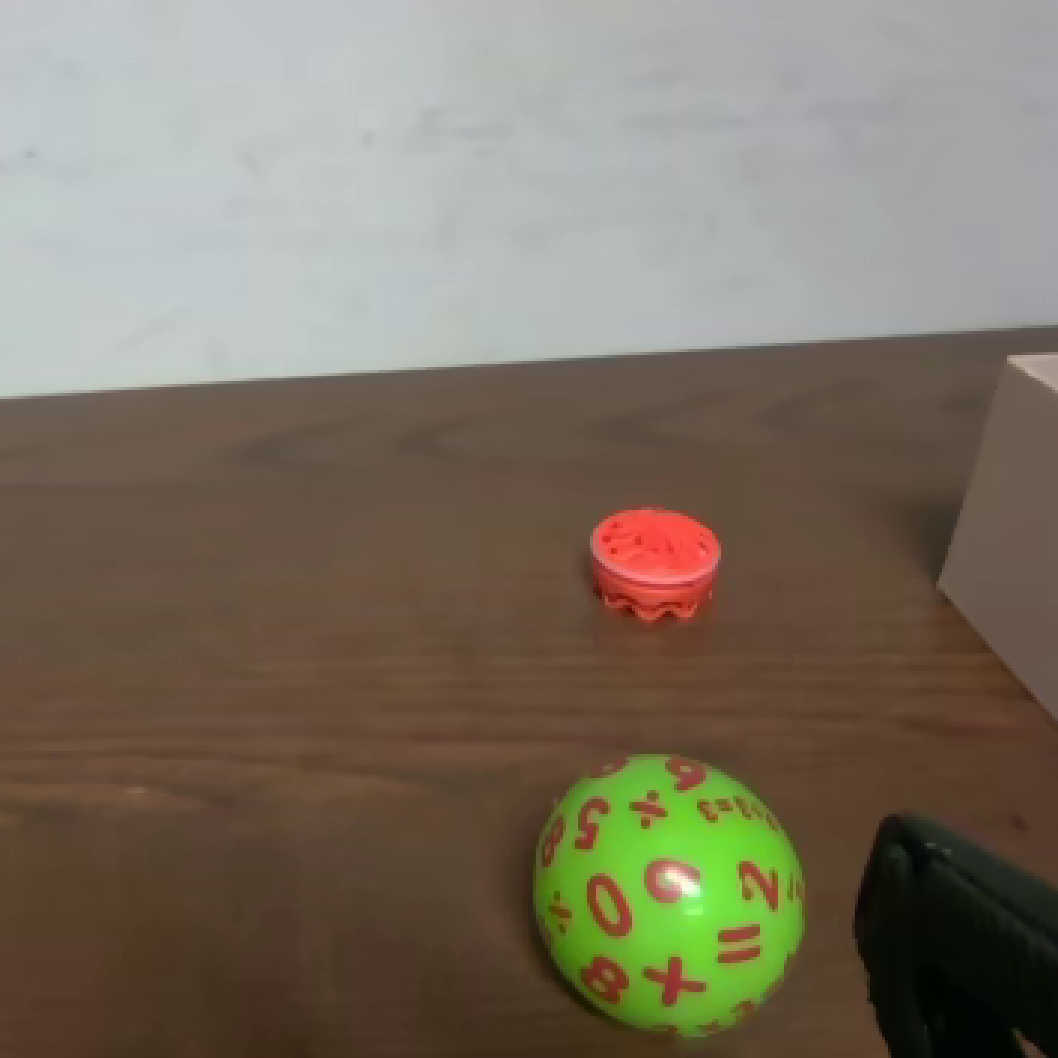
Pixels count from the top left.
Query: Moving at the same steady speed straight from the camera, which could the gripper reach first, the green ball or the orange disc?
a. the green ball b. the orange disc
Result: a. the green ball
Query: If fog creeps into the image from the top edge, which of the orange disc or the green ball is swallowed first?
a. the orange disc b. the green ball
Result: a. the orange disc
